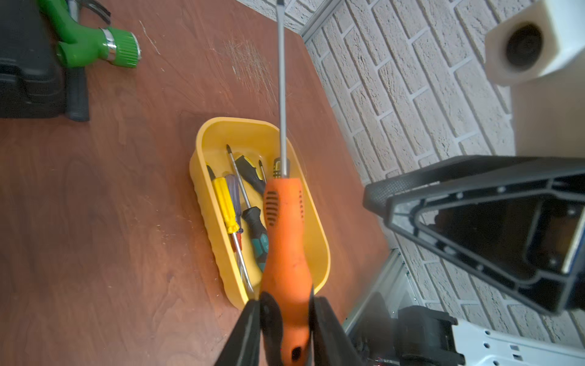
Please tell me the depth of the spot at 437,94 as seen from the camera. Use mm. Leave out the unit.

508

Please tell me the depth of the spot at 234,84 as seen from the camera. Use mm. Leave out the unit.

398

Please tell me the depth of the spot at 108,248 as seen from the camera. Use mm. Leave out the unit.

204

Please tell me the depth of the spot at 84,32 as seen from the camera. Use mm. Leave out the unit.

217

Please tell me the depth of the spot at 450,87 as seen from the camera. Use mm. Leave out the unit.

489

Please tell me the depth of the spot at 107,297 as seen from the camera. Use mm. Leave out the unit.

192

